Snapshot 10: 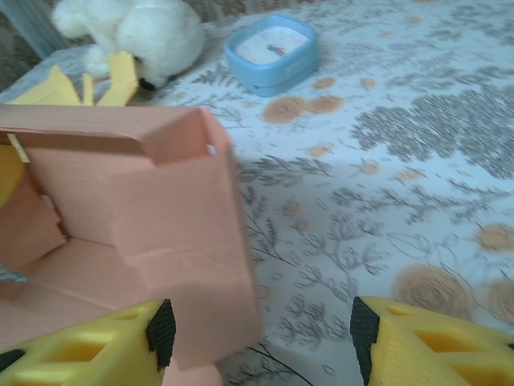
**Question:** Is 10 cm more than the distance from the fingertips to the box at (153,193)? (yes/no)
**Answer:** Yes

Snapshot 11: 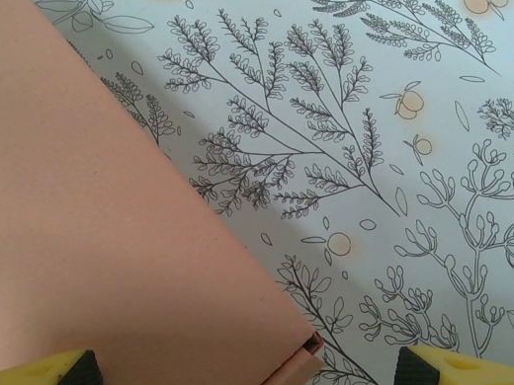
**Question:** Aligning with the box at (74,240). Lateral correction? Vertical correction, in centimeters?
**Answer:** 5 cm to the left, 2 cm up

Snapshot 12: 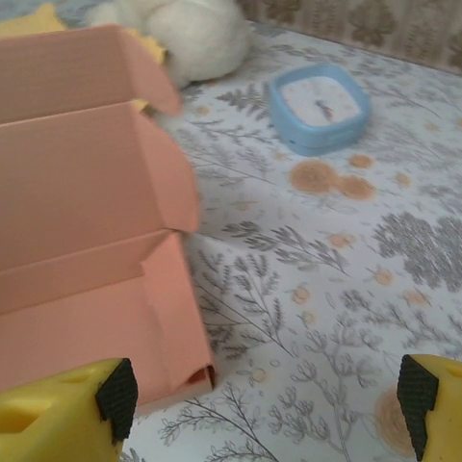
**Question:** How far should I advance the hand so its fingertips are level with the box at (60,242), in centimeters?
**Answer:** 14 cm

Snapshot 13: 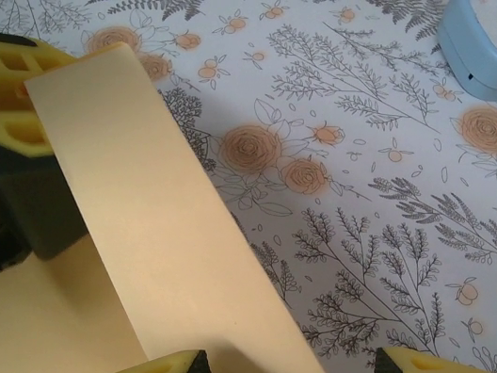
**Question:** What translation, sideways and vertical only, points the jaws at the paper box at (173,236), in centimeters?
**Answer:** 3 cm to the left, 2 cm up

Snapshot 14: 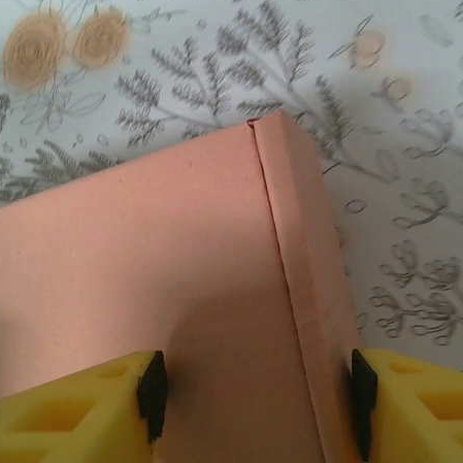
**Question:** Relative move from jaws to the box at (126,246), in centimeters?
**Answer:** 3 cm to the left, 2 cm up, 2 cm forward

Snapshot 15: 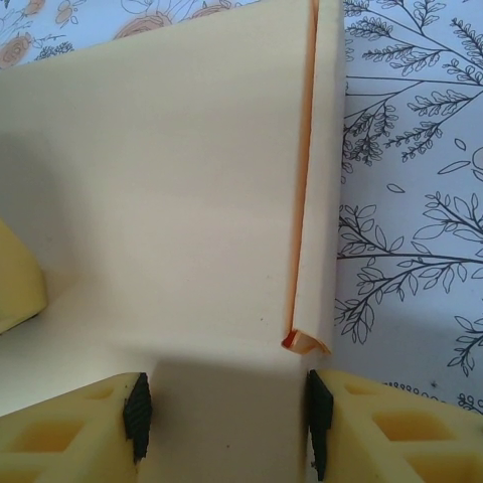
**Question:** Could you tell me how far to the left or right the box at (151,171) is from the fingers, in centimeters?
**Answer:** 2 cm to the left

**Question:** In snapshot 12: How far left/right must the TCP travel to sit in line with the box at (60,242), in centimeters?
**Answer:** 13 cm to the left

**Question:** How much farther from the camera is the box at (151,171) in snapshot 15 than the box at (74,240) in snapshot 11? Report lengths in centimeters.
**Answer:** 2 cm

